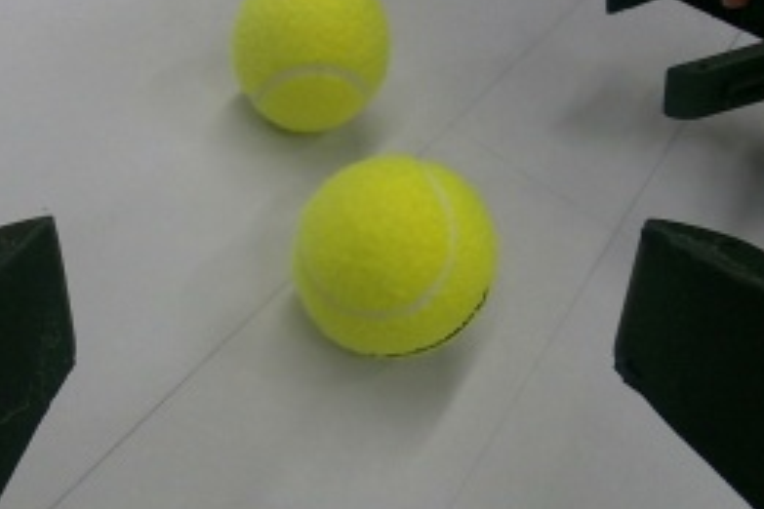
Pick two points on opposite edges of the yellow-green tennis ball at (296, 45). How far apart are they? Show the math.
Real size ≈ 6.2 cm
Edge pixels: (232, 45), (387, 45)
Size in the image = 387 − 232 = 155 px
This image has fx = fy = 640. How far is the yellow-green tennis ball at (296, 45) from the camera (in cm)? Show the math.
Distance from the camera = focal length × real size ÷ size in the image = 640 × 6.2 ÷ 155 = 25.6 cm
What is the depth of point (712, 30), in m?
0.422
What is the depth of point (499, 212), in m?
0.284
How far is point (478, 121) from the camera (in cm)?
31.9
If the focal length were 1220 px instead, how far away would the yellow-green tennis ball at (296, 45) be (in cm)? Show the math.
Distance from the camera = focal length × real size ÷ size in the image = 1220 × 6.2 ÷ 155 = 48.8 cm
